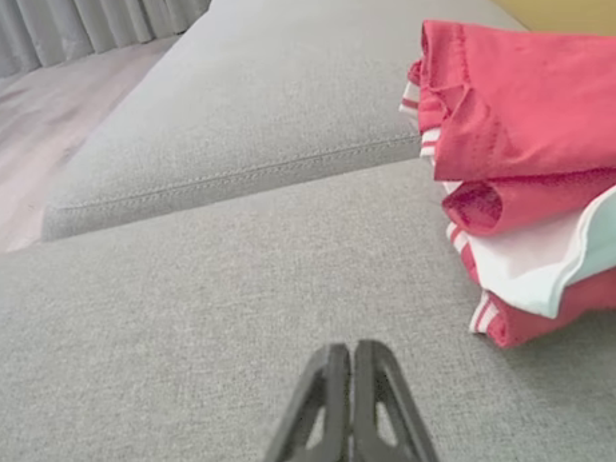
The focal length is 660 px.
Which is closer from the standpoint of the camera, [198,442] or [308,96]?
[198,442]

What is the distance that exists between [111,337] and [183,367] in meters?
0.051

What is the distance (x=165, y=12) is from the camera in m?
3.589

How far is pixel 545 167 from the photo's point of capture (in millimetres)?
210

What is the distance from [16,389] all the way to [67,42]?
3719 mm

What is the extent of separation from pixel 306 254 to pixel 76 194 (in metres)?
0.384

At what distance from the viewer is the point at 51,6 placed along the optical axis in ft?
11.729

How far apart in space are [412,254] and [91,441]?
0.506ft

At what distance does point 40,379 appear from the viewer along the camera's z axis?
0.273m

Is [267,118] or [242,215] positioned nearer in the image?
[242,215]

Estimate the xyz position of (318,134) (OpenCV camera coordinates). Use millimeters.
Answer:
(10, -85, 603)

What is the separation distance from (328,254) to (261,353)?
77 millimetres

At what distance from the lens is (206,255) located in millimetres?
344

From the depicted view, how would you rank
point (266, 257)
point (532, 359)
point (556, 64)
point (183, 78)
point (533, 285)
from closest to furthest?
point (533, 285), point (532, 359), point (556, 64), point (266, 257), point (183, 78)

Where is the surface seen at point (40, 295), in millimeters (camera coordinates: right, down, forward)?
(-139, 34, 350)

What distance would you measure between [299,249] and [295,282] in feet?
0.111

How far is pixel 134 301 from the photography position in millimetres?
316

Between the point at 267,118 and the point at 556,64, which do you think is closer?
the point at 556,64

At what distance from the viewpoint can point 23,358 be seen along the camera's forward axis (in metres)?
0.291

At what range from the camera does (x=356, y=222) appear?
34.1cm

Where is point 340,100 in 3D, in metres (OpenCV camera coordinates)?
(0.031, -0.121, 0.635)

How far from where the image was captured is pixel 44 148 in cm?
218.4

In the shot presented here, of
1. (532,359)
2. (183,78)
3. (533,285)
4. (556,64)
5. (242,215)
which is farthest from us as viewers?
(183,78)
